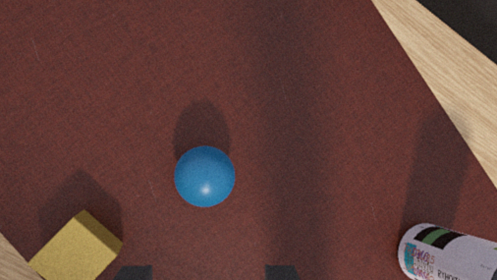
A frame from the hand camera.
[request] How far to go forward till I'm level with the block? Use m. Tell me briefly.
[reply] 0.124 metres in the pointing direction.
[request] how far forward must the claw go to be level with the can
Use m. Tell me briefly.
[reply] 0.110 metres forward.
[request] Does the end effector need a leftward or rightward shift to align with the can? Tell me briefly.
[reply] Going by the photo, right.
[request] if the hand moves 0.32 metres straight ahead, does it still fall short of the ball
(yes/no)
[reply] no
